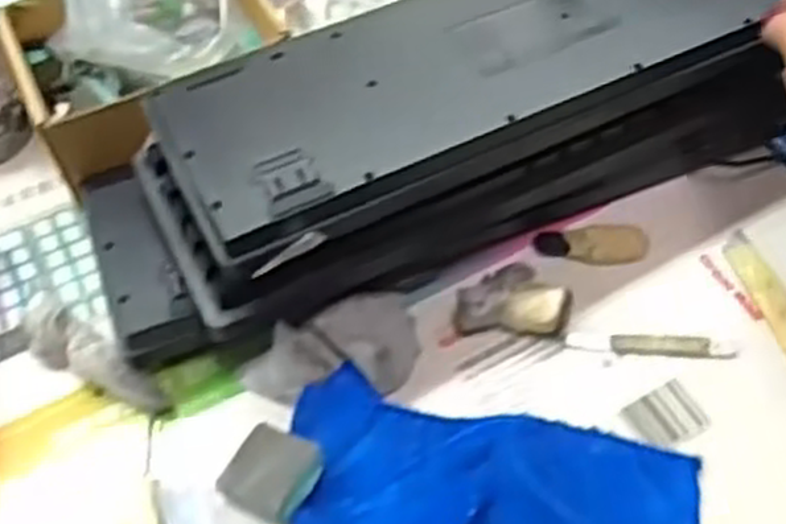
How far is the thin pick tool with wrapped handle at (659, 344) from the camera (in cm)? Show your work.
Endpoints: (562, 343), (736, 348)
Real size ≈ 9.9 cm
Size in the image = √((736 − 562)² + (348 − 343)²) = 174 px
Focal length ≈ 1000 px
Distance from the camera = focal length × real size / size in the image = 1000 × 9.9 / 174 = 56.9 cm
